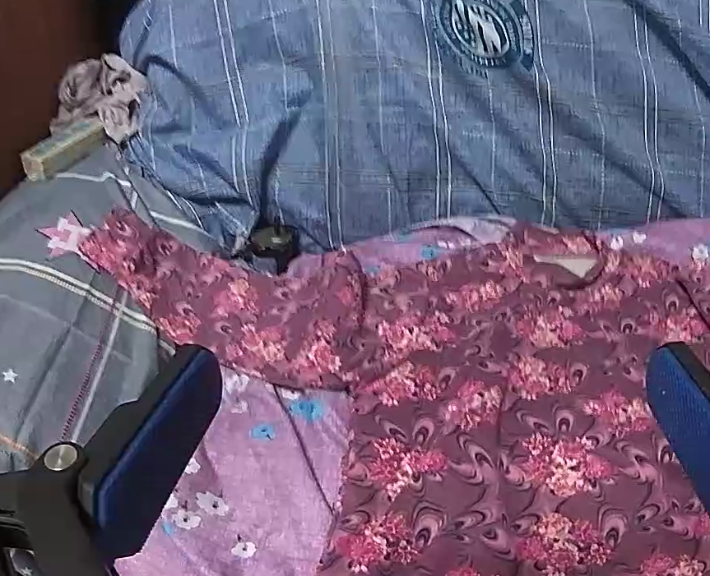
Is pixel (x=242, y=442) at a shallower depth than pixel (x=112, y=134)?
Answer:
Yep
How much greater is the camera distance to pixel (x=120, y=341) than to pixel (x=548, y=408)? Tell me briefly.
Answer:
It's 0.102 m farther away.
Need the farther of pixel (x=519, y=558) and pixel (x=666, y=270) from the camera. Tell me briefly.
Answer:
I think pixel (x=666, y=270).
